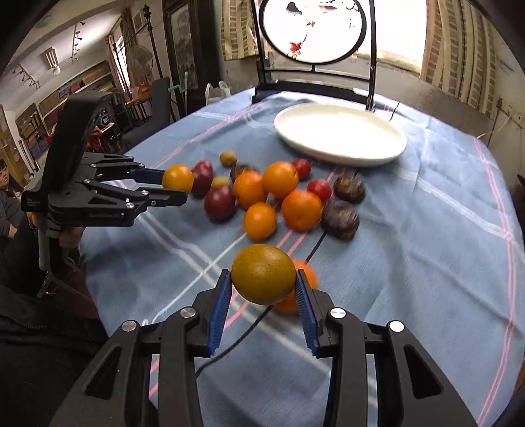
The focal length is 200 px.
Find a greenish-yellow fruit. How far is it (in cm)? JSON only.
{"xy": [264, 274], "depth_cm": 10.3}
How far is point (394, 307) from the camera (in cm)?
14.8
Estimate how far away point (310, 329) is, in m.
0.071
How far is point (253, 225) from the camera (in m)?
0.205
